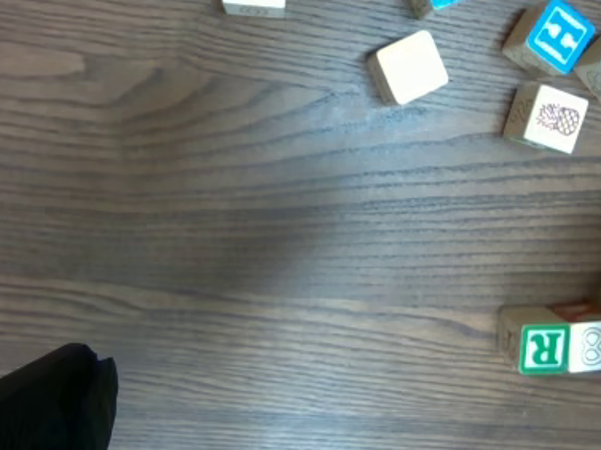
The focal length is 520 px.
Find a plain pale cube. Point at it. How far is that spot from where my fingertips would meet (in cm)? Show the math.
Where the fingertips would meet: at (346, 377), depth ≈ 9.5 cm
Plain pale cube: at (405, 64), depth ≈ 26.3 cm
Ahead = object depth − fingertip depth = 26.3 − 9.5 = 16.8 cm
Right of the fingertips ≈ 2.8 cm
Down from the fingertips ≈ -9.9 cm
Straight-line distance = √(ahead² + right² + down²) = √(16.8² + 2.8² + (-9.9)²) = 19.7 cm
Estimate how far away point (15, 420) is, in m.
0.076
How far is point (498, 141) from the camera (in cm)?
30.8
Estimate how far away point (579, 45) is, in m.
0.275
